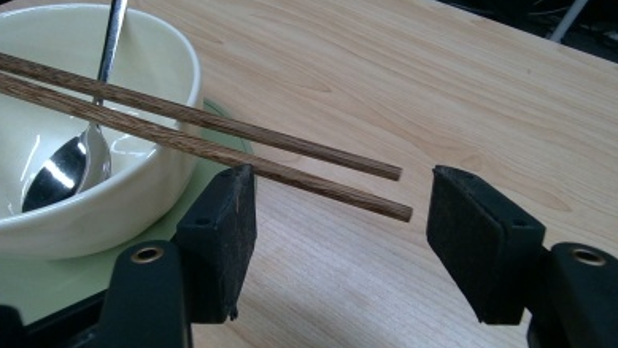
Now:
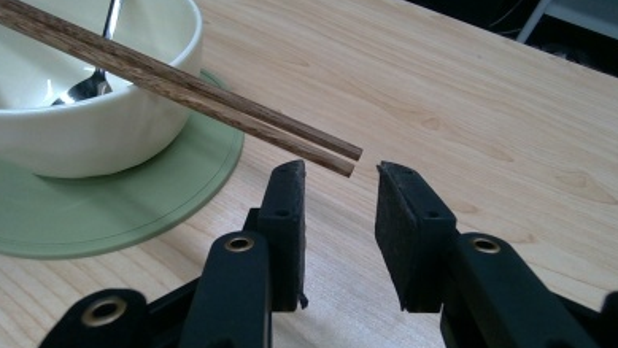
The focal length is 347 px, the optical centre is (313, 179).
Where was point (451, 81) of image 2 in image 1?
[496, 106]
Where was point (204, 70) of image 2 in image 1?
[214, 103]
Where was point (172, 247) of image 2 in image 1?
hidden
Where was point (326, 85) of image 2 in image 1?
[350, 115]
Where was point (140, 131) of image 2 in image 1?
[130, 215]
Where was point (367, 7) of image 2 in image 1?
[398, 12]
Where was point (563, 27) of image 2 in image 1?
[617, 3]
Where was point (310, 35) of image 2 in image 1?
[333, 52]
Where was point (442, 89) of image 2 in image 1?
[485, 116]
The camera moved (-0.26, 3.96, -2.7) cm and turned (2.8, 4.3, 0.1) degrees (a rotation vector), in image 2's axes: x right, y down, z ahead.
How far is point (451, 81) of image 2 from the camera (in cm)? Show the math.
Same point in image 1: (496, 106)
Lens distortion: small
Without the rotation = (496, 106) rotated by (-2.8, -4.3, -0.1) degrees = (462, 126)
Parallax in y = 126 - 81 = 45 px
Pixels from centre = 126 - 179 = -53 px
Depth = (focal length * move down - pixels from centre * move ahead) / parallax = (347 * 3.96 - (-53) * (-2.7)) / 45 = (1374.12 - 143.1) / 45 = 1231.02 / 45 = 27.4 cm
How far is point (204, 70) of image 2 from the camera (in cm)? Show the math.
Same point in image 1: (214, 103)
Lens distortion: small
Without the rotation = (214, 103) rotated by (-2.8, -4.3, -0.1) degrees = (186, 119)
Parallax in y = 119 - 70 = 49 px
Pixels from centre = 119 - 179 = -60 px
Depth = (focal length * move down - pixels from centre * move ahead) / parallax = (347 * 3.96 - (-60) * (-2.7)) / 49 = (1374.12 - 162) / 49 = 1212.12 / 49 = 24.7 cm
